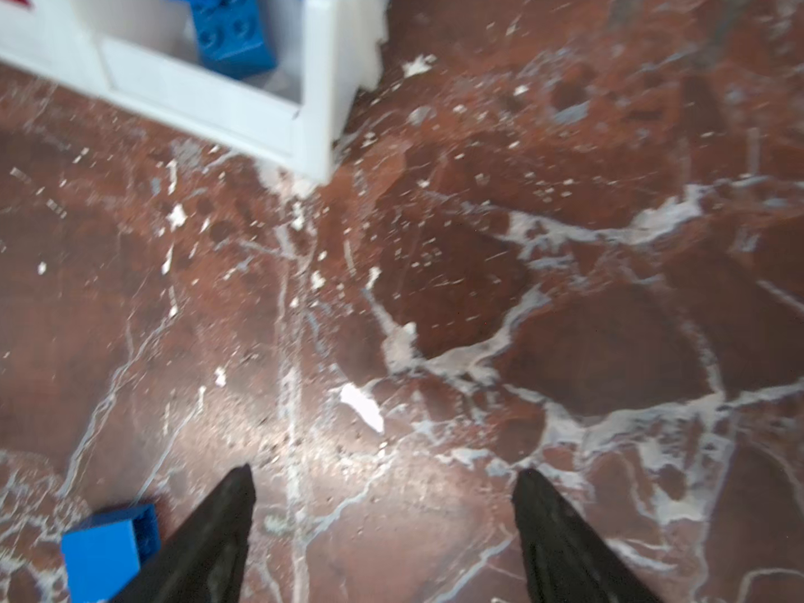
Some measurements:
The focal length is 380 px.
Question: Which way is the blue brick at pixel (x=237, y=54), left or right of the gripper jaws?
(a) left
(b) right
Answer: (a)

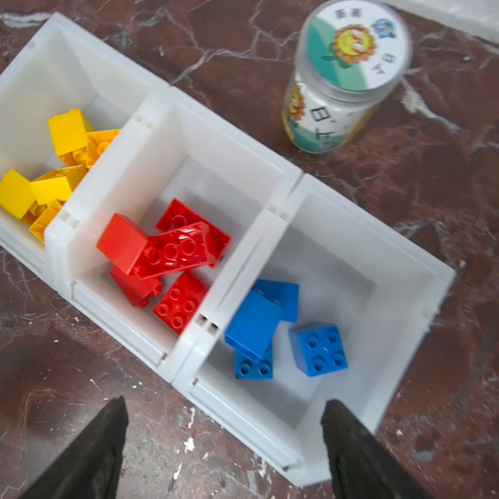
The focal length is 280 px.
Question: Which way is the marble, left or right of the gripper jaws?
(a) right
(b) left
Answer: (a)

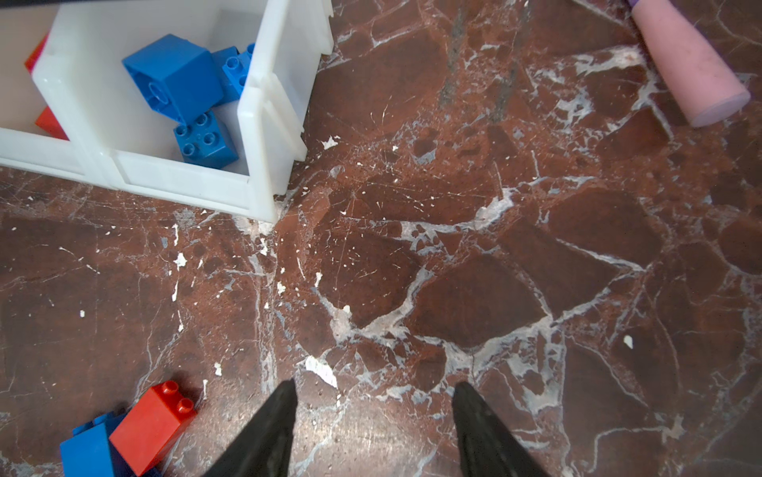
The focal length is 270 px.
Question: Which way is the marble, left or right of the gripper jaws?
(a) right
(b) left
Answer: (a)

